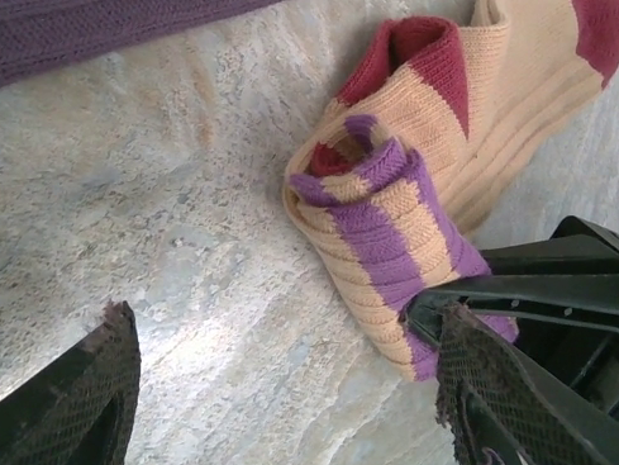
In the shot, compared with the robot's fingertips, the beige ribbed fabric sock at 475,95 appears higher.
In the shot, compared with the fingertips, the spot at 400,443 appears lower.
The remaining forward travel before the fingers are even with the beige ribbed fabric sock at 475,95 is 9.5 cm.
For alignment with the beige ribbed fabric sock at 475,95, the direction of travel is right.
